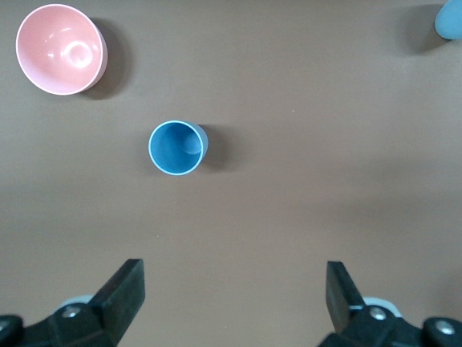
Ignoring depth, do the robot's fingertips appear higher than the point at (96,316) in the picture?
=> yes
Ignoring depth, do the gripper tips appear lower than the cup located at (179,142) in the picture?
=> yes
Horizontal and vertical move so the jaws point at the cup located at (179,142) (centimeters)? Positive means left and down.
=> 12.3, -3.8
